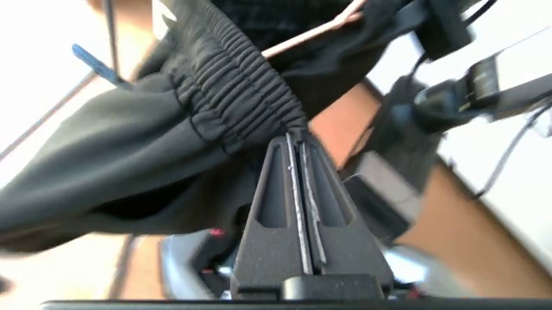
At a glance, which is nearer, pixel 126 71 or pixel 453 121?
pixel 453 121

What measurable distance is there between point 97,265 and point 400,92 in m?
1.099

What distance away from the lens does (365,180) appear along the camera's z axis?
440 millimetres

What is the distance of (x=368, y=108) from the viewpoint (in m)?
1.606

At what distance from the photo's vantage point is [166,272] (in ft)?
3.316

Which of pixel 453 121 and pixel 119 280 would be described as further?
pixel 119 280

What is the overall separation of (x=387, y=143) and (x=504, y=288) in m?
1.751

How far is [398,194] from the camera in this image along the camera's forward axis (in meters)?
0.462

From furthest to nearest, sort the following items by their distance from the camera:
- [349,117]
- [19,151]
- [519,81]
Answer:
[349,117] → [19,151] → [519,81]

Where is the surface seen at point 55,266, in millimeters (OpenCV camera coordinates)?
(-711, 363, 899)

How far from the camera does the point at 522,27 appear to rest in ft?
3.044

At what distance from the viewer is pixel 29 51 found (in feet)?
3.253

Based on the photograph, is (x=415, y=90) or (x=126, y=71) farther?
(x=126, y=71)

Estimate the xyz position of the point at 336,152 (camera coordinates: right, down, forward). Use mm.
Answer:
(325, -13, 1448)

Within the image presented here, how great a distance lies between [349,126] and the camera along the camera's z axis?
152.5 cm

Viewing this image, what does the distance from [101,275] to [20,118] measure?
61.1 cm

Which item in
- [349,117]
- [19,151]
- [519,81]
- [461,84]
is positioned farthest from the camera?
[349,117]

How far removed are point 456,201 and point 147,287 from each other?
1635mm

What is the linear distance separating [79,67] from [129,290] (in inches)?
33.79

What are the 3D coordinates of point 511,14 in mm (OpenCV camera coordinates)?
(786, -469, 919)

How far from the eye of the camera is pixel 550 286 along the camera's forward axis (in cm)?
158.4

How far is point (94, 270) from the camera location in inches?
38.53

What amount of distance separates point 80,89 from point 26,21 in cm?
30.4
